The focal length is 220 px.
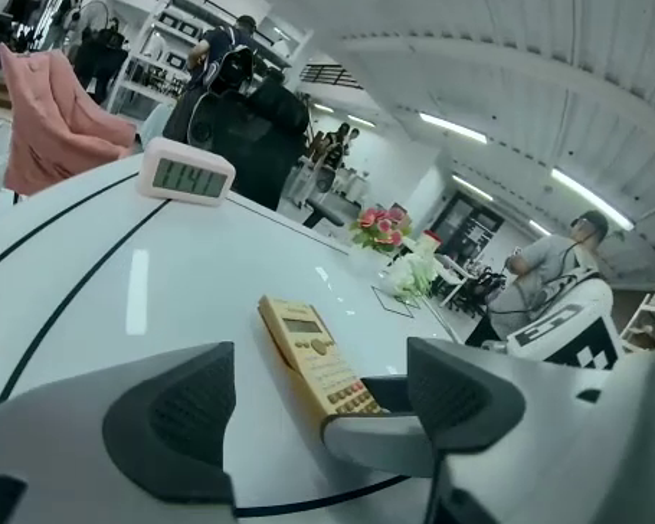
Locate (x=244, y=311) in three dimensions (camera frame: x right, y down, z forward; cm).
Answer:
(-8.5, 5.2, 21.3)

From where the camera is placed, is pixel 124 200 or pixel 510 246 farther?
pixel 510 246

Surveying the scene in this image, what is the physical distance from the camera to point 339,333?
275mm

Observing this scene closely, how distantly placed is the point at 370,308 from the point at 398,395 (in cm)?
19.1

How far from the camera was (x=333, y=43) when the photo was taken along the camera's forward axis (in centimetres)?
258.7

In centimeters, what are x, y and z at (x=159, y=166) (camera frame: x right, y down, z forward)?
(-22.7, -12.4, 23.0)

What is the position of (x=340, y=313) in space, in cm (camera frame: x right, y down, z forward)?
(1.9, 7.5, 31.4)

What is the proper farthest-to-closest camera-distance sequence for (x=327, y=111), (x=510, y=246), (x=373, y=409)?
(x=327, y=111)
(x=510, y=246)
(x=373, y=409)

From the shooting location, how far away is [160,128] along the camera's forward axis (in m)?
1.506

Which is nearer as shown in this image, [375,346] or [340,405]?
[340,405]

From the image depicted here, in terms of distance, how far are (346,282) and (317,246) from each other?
107 millimetres

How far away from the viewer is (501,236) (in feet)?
13.859

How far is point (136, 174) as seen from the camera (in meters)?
0.260

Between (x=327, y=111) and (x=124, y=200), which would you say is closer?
(x=124, y=200)

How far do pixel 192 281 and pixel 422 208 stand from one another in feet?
16.670

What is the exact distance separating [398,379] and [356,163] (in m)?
5.203

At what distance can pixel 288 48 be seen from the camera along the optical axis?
2.649 meters

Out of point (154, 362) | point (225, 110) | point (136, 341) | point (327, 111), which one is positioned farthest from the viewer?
point (327, 111)

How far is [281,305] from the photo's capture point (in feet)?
0.683

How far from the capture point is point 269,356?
190mm

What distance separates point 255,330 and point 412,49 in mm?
3350

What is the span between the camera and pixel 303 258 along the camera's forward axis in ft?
1.251

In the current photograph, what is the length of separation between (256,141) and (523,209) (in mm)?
5517
